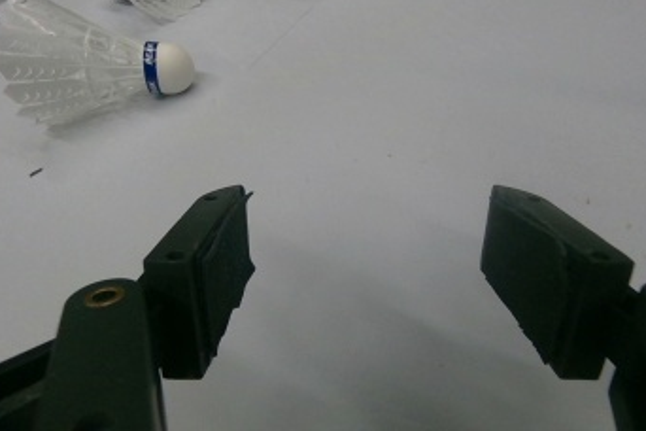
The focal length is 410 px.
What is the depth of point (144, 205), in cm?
16.9
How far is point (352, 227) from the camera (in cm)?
14.8
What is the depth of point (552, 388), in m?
0.11
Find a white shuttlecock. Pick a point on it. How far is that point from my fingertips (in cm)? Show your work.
Where the fingertips would meet: pixel (365, 235), depth ≈ 11.2 cm
White shuttlecock: pixel (74, 67), depth ≈ 18.8 cm
Ahead = object depth - fingertip depth = 18.8 - 11.2 = 7.6 cm
Right of the fingertips ≈ -12.8 cm
Down from the fingertips ≈ -7.2 cm
Total distance = √(ahead² + right² + down²) = √(7.6² + (-12.8)² + (-7.2)²) = 16.5 cm
